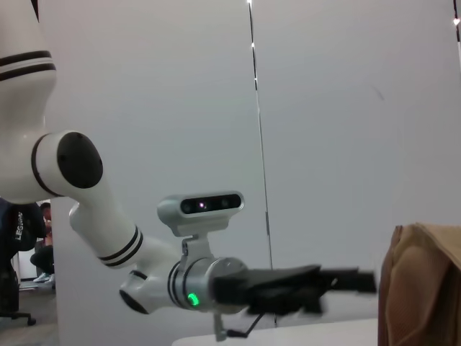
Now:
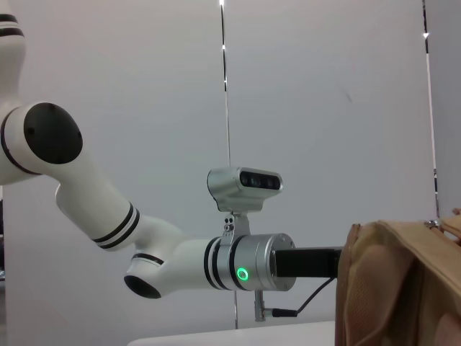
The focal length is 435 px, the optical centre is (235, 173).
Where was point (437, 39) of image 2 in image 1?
out of view
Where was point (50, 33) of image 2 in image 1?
[86, 47]
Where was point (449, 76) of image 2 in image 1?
out of view
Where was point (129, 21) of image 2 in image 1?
[160, 32]
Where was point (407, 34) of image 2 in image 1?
[437, 29]
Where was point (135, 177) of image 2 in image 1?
[171, 182]
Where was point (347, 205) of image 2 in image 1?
[381, 203]
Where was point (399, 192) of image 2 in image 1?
[434, 189]
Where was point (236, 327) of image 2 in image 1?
[276, 326]
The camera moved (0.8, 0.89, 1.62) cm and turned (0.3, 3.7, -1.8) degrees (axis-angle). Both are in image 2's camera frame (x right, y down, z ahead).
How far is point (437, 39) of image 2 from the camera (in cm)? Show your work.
Match in image 1: out of view, so can't triangulate
Depth ≈ 86.0 cm
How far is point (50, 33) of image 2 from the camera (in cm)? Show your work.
Match in image 1: (86, 47)
Lens distortion: small
With the camera's turn undone = (86, 47) rotated by (-0.3, -3.7, 1.8) degrees = (58, 41)
Parallax in x = 58 - 50 = 8 px, too small to triangulate
Depth ≈ 79.6 cm
